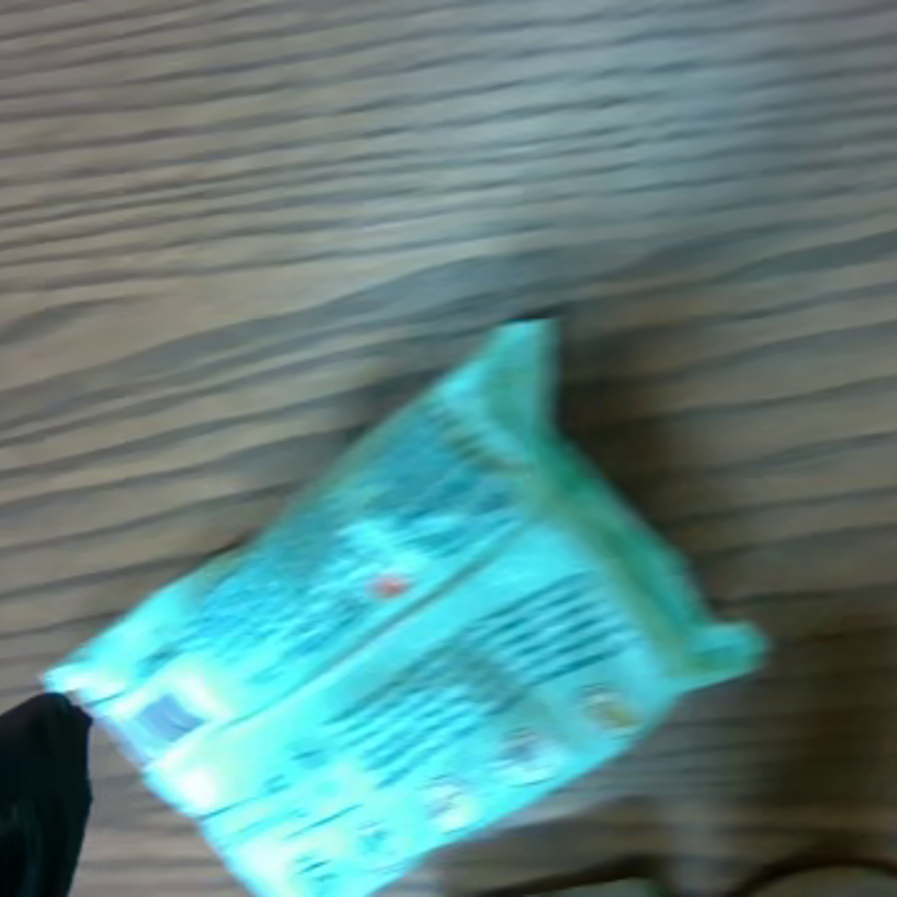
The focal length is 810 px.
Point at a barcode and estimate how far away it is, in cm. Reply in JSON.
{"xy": [165, 721], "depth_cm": 15.7}
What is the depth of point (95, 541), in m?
0.174
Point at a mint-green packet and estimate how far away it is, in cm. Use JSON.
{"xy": [427, 651], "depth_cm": 14.5}
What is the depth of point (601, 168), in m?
0.148
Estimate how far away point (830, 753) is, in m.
0.169
